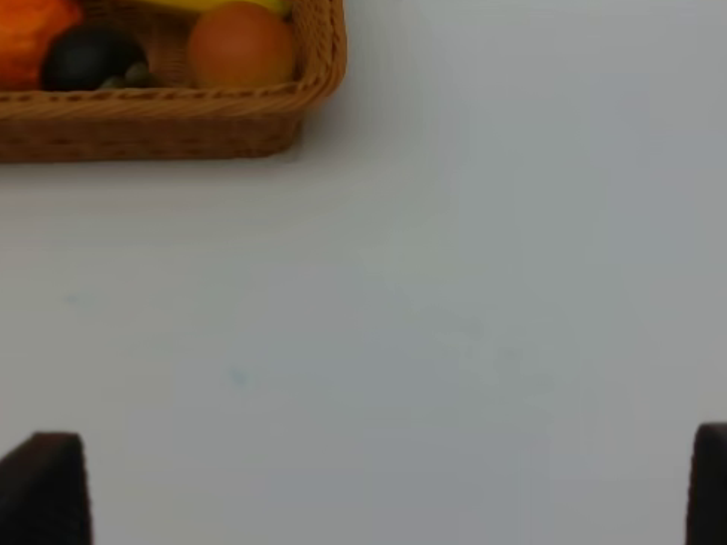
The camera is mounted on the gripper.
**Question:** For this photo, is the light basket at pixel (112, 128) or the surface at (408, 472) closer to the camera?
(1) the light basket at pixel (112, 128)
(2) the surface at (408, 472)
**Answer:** (2) the surface at (408, 472)

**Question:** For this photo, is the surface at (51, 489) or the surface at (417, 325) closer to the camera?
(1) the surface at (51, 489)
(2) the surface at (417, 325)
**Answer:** (1) the surface at (51, 489)

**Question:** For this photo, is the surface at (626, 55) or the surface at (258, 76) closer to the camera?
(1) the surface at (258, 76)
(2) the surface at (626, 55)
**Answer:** (1) the surface at (258, 76)

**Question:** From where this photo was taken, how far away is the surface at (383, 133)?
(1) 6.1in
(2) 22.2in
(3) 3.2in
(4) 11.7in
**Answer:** (2) 22.2in

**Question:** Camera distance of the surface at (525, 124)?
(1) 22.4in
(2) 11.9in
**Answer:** (1) 22.4in

